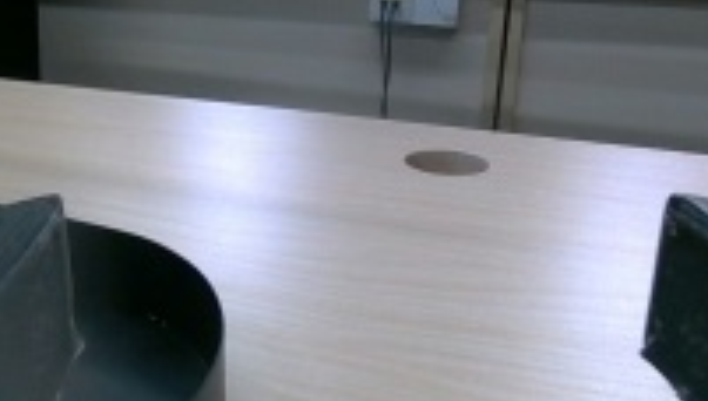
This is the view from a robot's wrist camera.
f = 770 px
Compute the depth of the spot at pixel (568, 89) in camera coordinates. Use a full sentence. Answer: The depth of the spot at pixel (568, 89) is 4.7 ft.
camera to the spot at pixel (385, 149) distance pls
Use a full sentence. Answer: In this image, the depth of the spot at pixel (385, 149) is roughly 1.6 ft.
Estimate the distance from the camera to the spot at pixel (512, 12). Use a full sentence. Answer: From where the picture was taken, the spot at pixel (512, 12) is about 4.6 ft away.
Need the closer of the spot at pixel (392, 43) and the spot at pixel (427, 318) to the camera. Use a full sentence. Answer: The spot at pixel (392, 43) and the spot at pixel (427, 318) differ in depth, and the closer of them is the spot at pixel (427, 318).
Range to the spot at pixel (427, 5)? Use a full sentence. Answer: The estimated depth of the spot at pixel (427, 5) from the camera is 4.7 ft.
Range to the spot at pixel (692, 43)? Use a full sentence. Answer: The camera depth at the spot at pixel (692, 43) is 4.3 ft.
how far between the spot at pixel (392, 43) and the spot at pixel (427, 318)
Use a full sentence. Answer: Taking depth into account, the spot at pixel (392, 43) and the spot at pixel (427, 318) are 4.2 ft apart.
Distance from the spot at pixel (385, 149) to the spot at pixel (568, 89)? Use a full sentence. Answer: The real-world distance between the spot at pixel (568, 89) and the spot at pixel (385, 149) is approximately 3.4 ft.
